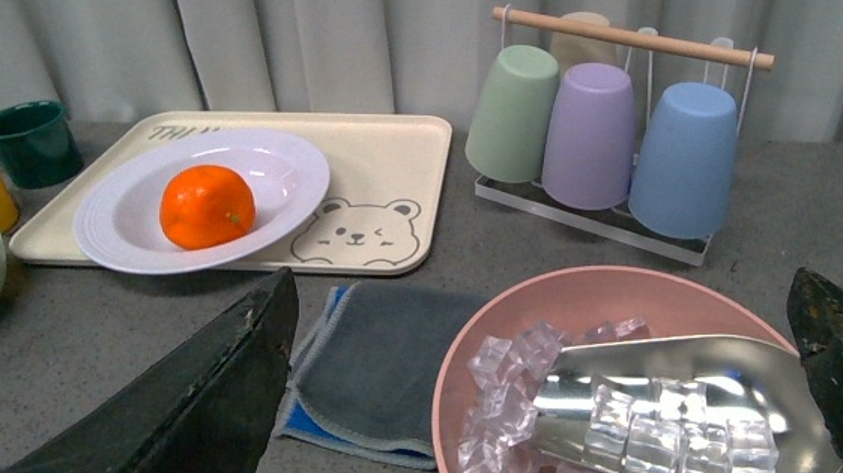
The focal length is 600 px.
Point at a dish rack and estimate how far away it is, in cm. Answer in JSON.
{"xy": [616, 224], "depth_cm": 54.7}
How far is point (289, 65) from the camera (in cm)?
72.5
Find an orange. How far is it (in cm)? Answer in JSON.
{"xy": [208, 209], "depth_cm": 50.7}
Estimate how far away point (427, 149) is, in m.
0.69
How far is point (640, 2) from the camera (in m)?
0.65
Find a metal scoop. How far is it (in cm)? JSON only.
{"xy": [753, 377], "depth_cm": 30.2}
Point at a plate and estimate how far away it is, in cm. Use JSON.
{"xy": [286, 170], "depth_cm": 63.2}
